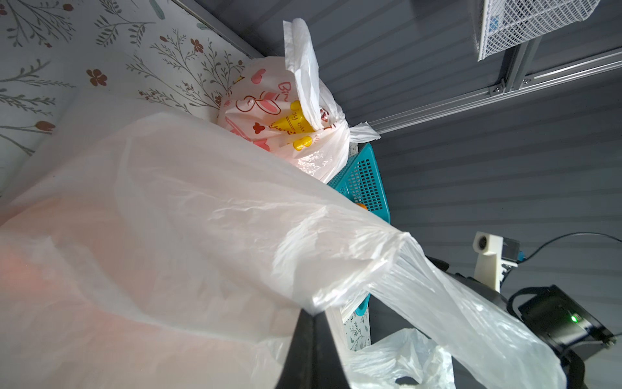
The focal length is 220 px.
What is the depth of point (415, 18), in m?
0.400
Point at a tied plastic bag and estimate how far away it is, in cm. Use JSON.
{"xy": [279, 110], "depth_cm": 31.7}
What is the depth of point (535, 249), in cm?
55.4
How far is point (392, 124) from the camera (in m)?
0.776
